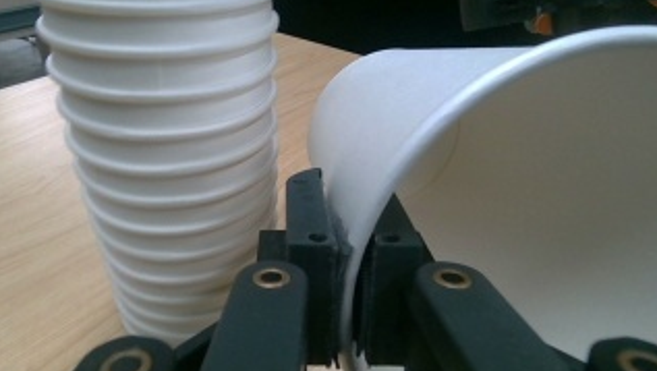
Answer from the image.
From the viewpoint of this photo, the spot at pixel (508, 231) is 180 mm away.
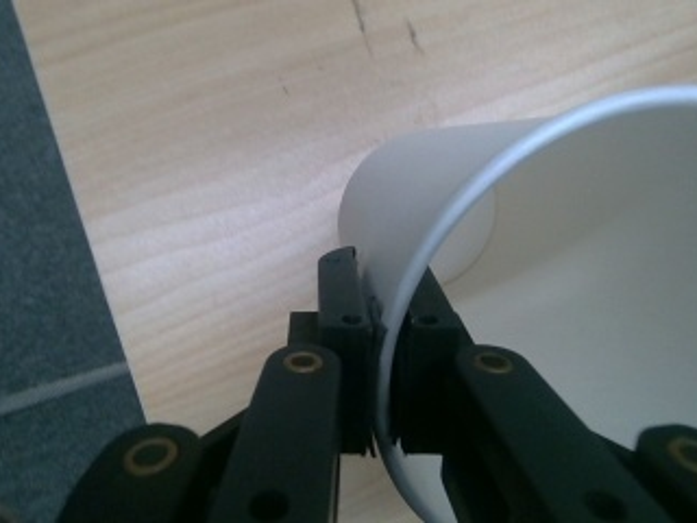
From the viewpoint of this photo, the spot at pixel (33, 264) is 842 mm away.
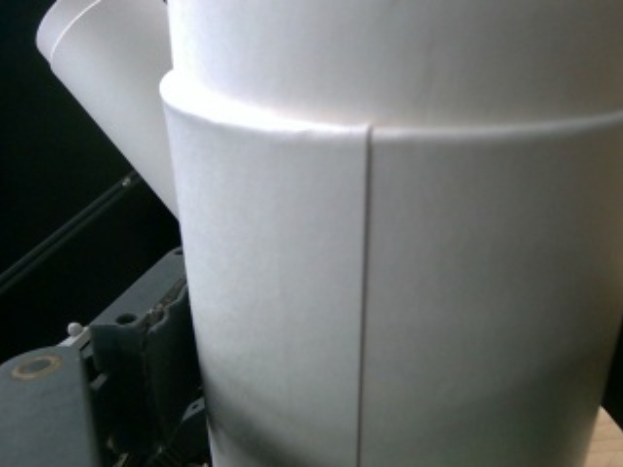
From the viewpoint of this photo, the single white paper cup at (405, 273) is 48 mm away.
